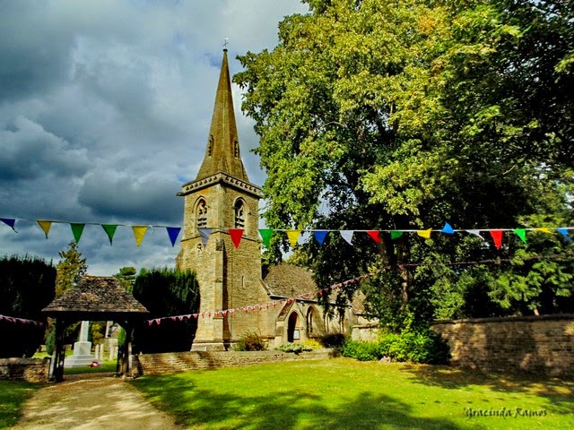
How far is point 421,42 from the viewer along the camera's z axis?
14.5 meters

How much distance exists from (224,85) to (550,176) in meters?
26.8

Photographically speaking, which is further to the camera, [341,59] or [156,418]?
[341,59]

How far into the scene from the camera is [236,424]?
21.8ft

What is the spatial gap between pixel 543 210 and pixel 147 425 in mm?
19076

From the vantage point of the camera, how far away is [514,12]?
8.32 m

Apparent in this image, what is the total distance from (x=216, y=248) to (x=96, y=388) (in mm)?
14833

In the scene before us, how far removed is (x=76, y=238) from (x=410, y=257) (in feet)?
51.8

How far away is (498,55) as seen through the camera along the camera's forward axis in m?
9.05

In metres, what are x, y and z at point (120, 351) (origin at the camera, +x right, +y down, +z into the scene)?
(-7.64, 6.28, 17.22)

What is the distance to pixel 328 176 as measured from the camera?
17.0m

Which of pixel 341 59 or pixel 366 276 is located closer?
pixel 341 59

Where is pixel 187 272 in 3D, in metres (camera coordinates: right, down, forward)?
(-6.75, 3.94, 25.53)

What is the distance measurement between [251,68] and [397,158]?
30.8ft

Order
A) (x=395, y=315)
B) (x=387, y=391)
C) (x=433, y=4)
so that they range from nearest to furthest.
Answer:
(x=387, y=391), (x=433, y=4), (x=395, y=315)

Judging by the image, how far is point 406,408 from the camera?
7.70 meters

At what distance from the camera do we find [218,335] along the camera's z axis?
967 inches

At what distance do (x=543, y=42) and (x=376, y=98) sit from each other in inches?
270

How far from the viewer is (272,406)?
8.16 meters

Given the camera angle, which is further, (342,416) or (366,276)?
(366,276)

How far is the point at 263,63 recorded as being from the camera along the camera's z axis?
62.6 ft

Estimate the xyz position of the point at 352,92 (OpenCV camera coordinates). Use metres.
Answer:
(2.52, -4.68, 14.33)

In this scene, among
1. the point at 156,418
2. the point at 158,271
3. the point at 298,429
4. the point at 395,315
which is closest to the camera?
the point at 298,429
